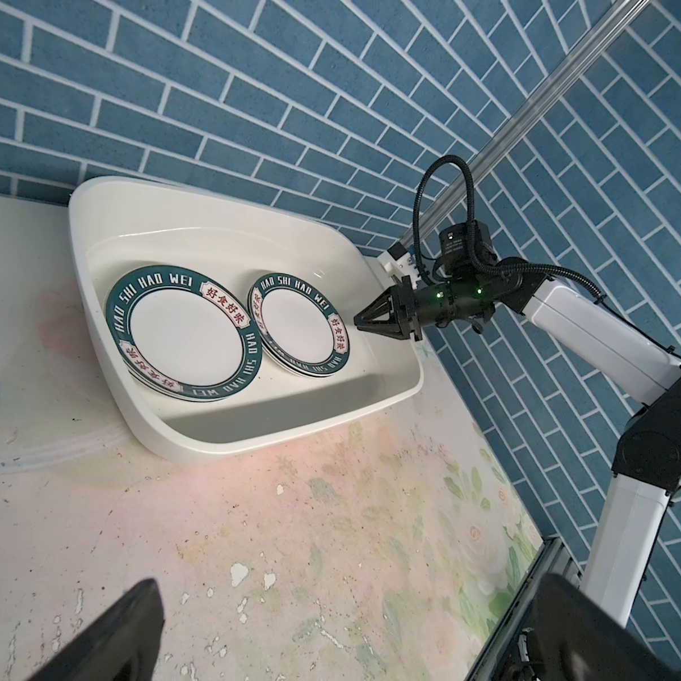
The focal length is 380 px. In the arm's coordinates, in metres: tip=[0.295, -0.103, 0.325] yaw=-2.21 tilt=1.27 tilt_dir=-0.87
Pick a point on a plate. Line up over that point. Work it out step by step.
Plate: pixel (186, 336)
Where the gripper would land: (94, 680)
Error right in the image ≈ -0.027 m (as if seen from straight overhead; perspective puts the point's pixel right of the landing spot)
Error up in the image ≈ 0.300 m
Image right, in the arm's axes = (cos(yaw), sin(yaw)) = (cos(-2.21), sin(-2.21)) = (-0.597, -0.803)
Image up, in the arm's axes = (-sin(yaw), cos(yaw)) = (0.803, -0.597)
Move = error right × image right + error up × image up = -0.027 × (-0.597, -0.803) + 0.300 × (0.803, -0.597) = (0.257, -0.157) m
Goal = tip + move = (0.295, -0.103) + (0.257, -0.157) = (0.552, -0.260) m
Length of the move = √(0.257² + (-0.157)²) = 0.301 m
Lined up before moving (within 0.02 m)? 0.301 ≥ 0.02, so no
